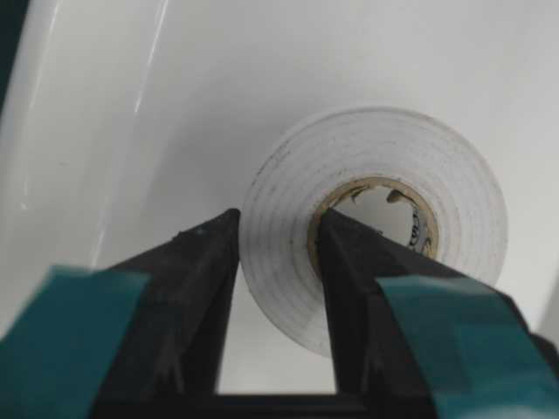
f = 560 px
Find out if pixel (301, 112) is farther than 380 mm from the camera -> no
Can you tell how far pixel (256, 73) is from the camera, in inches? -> roughly 7.3 in
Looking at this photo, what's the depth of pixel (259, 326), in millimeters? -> roughly 197 mm
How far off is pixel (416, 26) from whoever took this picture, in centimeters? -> roughly 18.3 cm
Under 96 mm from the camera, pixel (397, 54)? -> no
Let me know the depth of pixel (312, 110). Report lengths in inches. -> roughly 7.3 in
